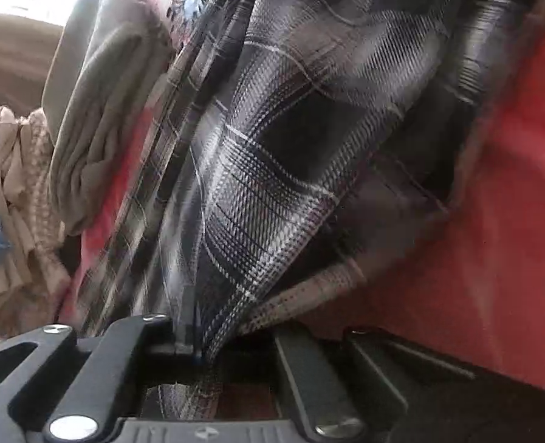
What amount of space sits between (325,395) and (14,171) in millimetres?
528

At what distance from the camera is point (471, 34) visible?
0.103 meters

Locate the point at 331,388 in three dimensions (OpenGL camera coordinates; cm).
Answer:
(1.0, -2.7, -6.9)

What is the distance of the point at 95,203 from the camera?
1.295 ft

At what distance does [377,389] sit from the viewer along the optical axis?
74 mm

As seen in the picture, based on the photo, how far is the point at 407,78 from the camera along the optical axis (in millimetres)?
101

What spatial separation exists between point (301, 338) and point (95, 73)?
0.323 meters

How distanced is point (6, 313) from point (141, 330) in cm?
44.5

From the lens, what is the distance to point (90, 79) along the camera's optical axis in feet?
1.109

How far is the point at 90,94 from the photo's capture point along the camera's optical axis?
34.6 centimetres

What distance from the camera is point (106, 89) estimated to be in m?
0.347

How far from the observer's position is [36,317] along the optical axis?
0.446 m

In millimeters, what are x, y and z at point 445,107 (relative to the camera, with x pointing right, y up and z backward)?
(46, 29, -110)

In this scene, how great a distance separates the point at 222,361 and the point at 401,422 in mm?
43

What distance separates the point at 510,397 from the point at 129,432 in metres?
0.060

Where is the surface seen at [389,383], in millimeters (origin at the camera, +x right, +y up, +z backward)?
(20, -27, -72)

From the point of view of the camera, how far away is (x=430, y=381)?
75 mm

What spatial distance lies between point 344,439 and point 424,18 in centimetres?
9.7
